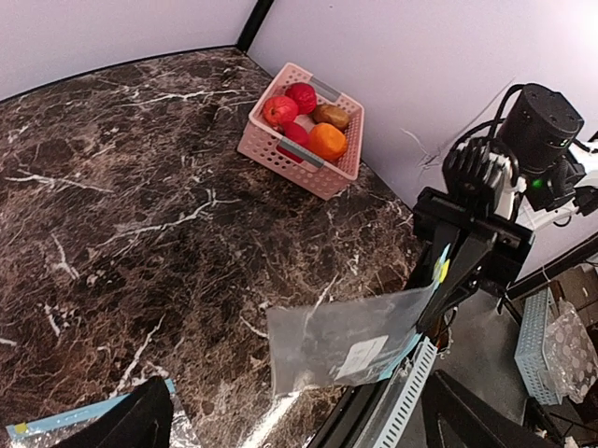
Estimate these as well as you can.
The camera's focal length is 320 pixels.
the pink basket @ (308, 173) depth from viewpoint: 548 mm
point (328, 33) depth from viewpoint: 696 mm
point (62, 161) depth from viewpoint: 378 mm
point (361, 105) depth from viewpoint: 710 mm
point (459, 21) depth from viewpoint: 515 mm
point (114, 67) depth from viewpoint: 522 mm
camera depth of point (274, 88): 626 mm
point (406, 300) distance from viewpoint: 193 mm
